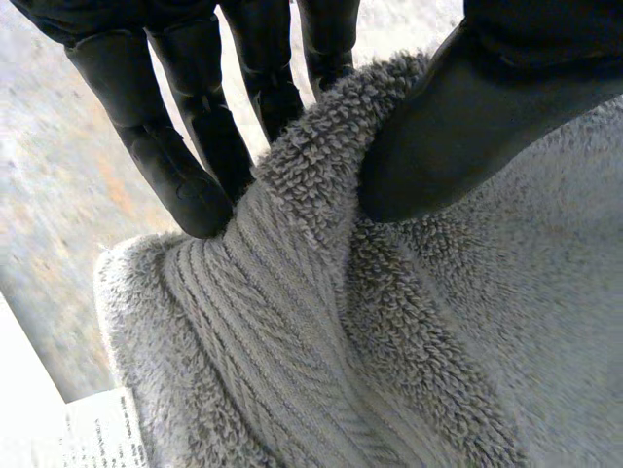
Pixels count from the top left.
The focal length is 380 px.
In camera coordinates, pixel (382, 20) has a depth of 30.3 in.
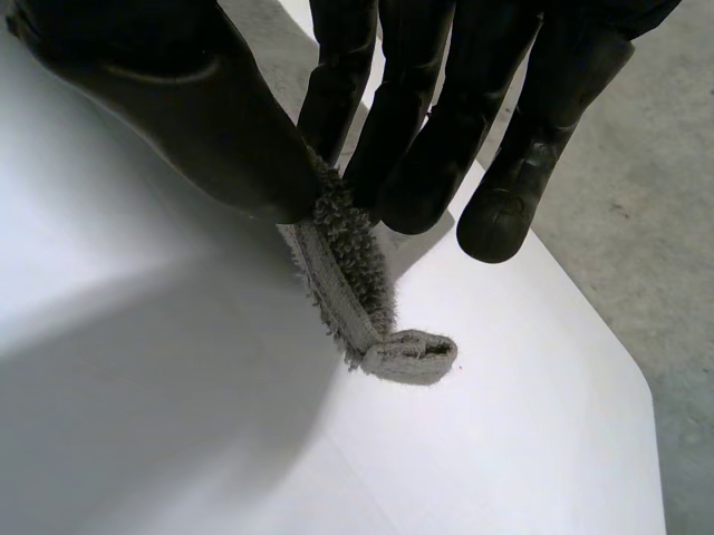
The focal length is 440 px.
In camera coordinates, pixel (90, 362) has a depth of 6.3 in.
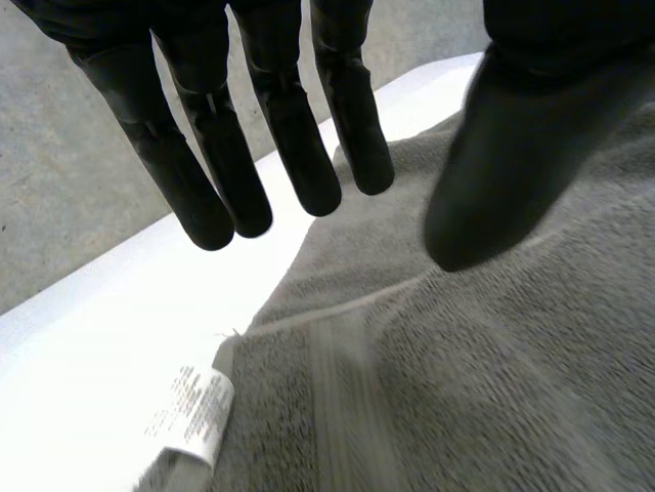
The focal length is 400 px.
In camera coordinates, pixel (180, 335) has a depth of 13.0 in.
